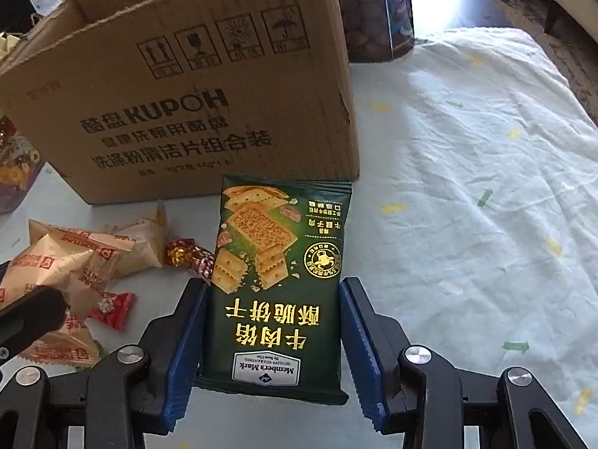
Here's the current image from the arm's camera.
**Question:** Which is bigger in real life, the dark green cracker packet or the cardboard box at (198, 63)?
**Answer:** cardboard box

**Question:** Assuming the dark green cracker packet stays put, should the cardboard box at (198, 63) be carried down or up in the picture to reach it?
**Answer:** down

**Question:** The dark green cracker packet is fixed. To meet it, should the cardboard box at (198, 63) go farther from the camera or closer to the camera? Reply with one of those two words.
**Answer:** closer

